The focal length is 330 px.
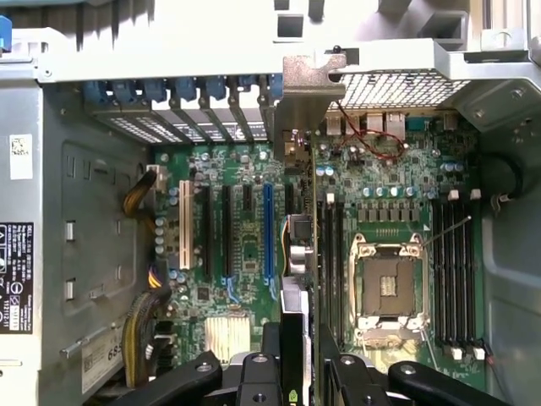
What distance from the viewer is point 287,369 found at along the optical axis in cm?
12.3

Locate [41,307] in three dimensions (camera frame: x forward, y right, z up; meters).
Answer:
(0.190, -0.132, -0.058)

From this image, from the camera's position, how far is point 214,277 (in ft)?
1.093

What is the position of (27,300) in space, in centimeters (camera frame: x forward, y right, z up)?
(18.9, -14.0, -5.4)

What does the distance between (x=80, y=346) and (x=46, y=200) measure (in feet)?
0.332

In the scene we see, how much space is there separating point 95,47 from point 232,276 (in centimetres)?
29.4

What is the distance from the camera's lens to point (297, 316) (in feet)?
0.412

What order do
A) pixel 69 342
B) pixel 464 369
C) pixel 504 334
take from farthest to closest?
pixel 464 369 → pixel 504 334 → pixel 69 342

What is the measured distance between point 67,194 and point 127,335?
0.378 ft

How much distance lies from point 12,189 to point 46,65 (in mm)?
74

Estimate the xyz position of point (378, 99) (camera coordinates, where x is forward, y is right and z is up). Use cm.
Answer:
(27.0, 8.8, 8.8)

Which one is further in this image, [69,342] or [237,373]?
[69,342]

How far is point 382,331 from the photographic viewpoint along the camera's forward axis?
32.0 centimetres

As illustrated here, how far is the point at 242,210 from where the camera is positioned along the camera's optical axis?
33.4 centimetres

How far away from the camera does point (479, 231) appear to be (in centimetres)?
32.1

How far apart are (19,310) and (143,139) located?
0.174m

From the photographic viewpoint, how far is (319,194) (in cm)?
33.1

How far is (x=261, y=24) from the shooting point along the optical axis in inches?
14.09

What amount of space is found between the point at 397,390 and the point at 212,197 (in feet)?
0.864

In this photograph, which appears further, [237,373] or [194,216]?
[194,216]

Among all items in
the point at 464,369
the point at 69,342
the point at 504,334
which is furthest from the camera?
the point at 464,369

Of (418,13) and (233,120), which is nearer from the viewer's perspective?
(233,120)

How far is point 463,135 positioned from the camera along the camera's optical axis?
12.77 inches
